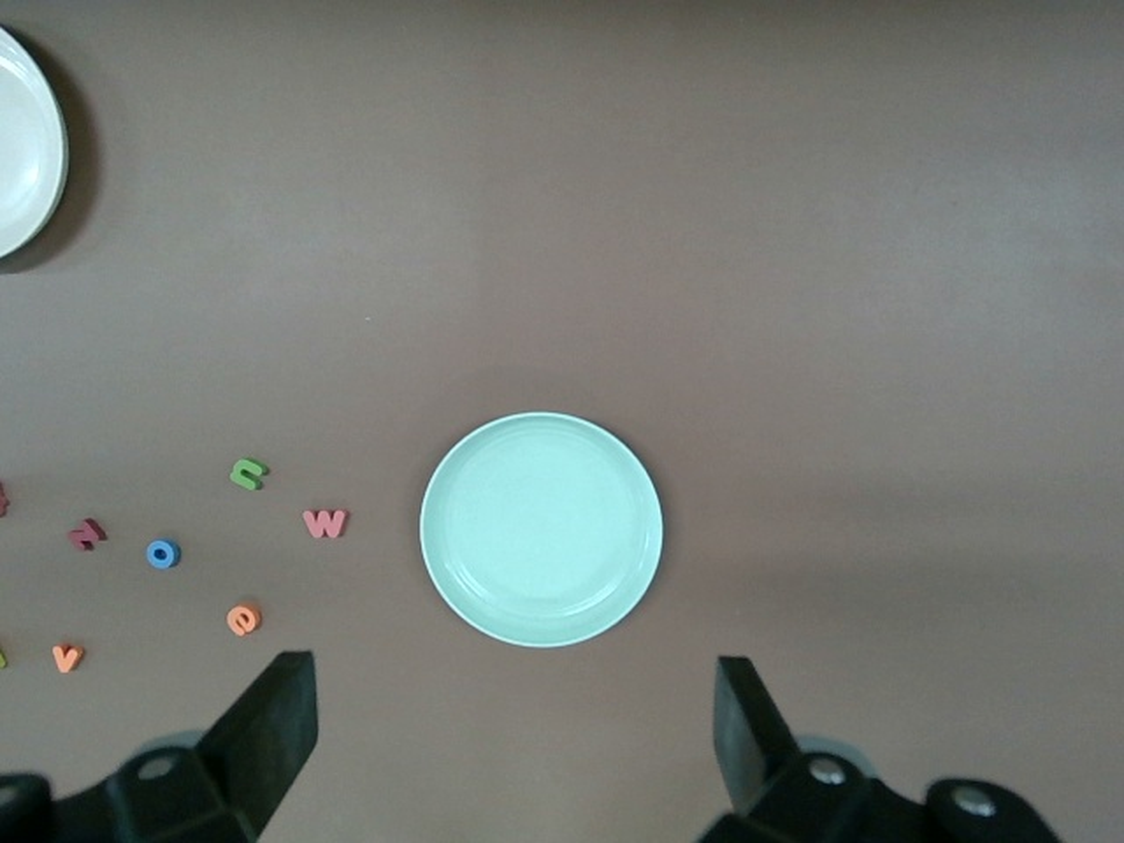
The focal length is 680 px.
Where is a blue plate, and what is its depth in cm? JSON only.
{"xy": [540, 508], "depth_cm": 57.0}
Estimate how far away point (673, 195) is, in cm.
53.5
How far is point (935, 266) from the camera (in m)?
0.532
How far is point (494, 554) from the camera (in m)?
0.577
